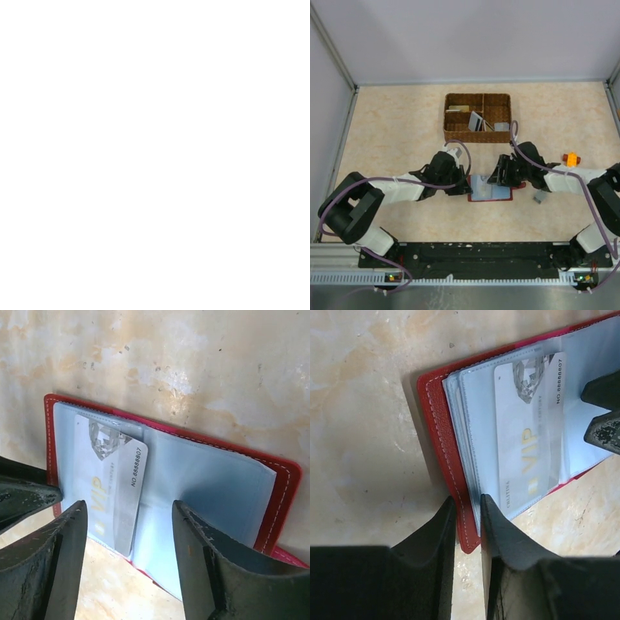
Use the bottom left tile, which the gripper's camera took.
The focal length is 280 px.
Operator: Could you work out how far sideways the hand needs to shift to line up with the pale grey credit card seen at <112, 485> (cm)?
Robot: It's 1.1 centimeters to the left.
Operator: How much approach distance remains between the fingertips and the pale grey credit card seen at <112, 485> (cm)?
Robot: Close to 2.2 centimeters.
